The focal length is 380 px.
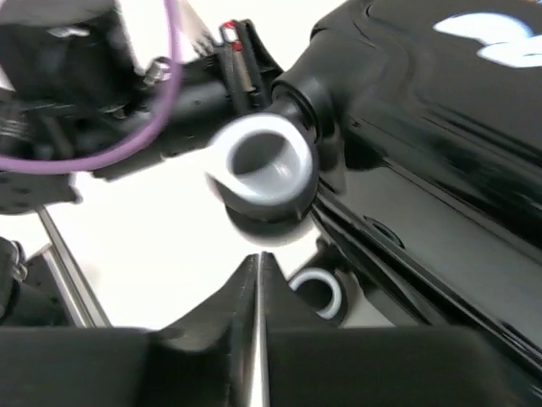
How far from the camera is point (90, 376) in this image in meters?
0.03

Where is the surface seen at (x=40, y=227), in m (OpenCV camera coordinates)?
(-0.325, 0.033, 0.533)

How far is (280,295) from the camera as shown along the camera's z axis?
100 millimetres

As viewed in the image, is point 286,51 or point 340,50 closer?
point 340,50

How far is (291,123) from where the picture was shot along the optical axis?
0.20 meters

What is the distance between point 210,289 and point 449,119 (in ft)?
1.01

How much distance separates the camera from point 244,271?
12.5 cm

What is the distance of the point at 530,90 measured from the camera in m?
0.16

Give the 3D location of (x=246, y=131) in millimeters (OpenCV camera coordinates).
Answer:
(-12, -35, 189)

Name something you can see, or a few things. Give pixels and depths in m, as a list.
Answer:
- white-rimmed wheel (263, 167): 0.194 m

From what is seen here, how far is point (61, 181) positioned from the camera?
0.812 ft

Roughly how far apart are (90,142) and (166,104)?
55 mm

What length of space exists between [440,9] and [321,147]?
0.317 feet

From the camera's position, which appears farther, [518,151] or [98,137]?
[98,137]

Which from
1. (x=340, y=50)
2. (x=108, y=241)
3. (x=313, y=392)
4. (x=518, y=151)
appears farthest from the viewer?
(x=108, y=241)

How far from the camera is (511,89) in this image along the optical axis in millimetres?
158

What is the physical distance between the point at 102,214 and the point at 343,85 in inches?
16.68

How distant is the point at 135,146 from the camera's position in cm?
25.1
